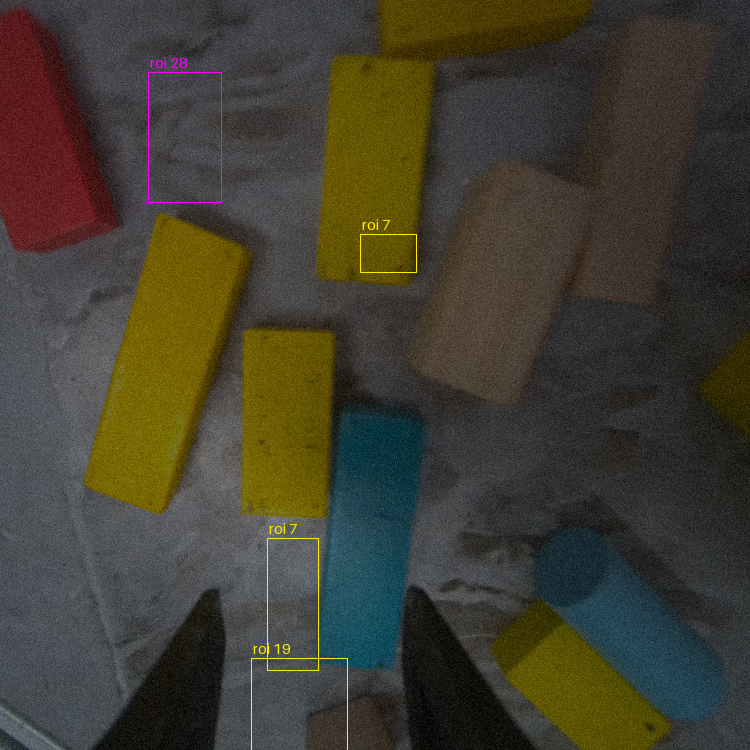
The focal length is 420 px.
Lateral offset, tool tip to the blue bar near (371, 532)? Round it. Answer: right: 2 centimeters
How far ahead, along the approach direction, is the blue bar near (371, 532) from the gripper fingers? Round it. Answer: 4 centimeters
